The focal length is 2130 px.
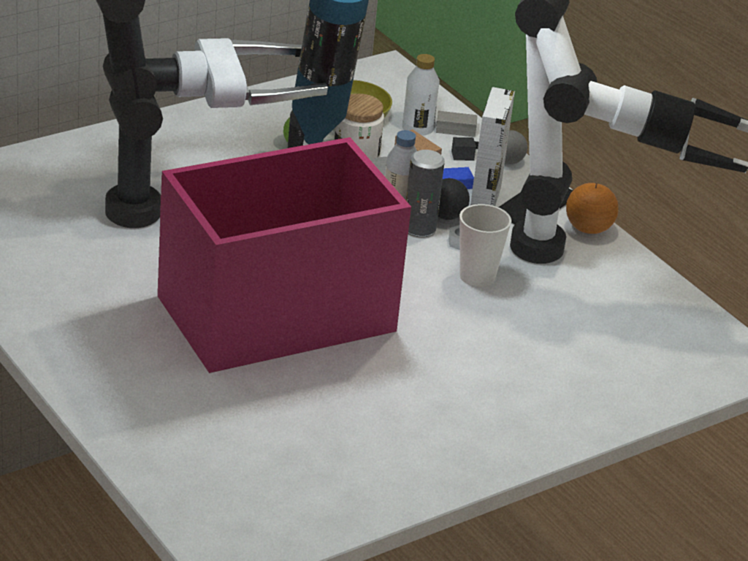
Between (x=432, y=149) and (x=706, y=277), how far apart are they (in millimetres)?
1401

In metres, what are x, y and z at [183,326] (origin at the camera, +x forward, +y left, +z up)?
(3.086, 0.276, -0.067)

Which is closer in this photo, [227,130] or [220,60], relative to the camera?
[220,60]

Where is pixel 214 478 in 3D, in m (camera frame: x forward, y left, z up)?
(2.838, 0.213, -0.263)

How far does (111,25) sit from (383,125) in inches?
22.44

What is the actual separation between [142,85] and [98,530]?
1032mm

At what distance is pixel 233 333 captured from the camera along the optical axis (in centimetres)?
300.4

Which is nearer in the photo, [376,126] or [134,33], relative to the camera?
[134,33]

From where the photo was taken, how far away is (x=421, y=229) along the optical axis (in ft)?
10.986

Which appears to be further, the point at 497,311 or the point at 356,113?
the point at 356,113

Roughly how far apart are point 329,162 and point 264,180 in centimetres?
10.4

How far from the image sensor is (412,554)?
3.903m

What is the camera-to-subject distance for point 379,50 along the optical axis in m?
5.477

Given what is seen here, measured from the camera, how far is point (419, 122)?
3.604m

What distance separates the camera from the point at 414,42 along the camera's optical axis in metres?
5.431

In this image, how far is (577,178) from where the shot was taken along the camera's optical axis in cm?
504.0

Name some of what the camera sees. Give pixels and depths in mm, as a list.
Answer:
- bottle (421, 96): 3576 mm
- jar (363, 124): 3471 mm

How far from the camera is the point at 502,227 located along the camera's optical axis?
3.252 m
